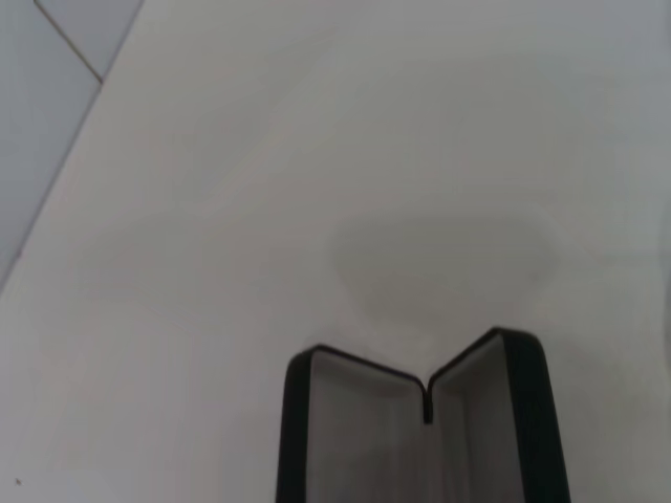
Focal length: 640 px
**Question:** Depth-wise, how much farther is pixel (233, 227) than pixel (652, 156), in m? Round it.
**Answer:** 0.05

**Question:** What depth would a depth sensor at the camera report for pixel (220, 302), in m? Round it.
**Answer:** 0.33

**Question:** At what distance from the camera does pixel (293, 350) appear, in m? Round it.
**Answer:** 0.30

**Question:** what depth is pixel (648, 78) at
Report lengths in m. Round it.
**Answer:** 0.32

**Question:** What's farther from the viewpoint: pixel (606, 447) or pixel (281, 140)?
**Answer:** pixel (281, 140)

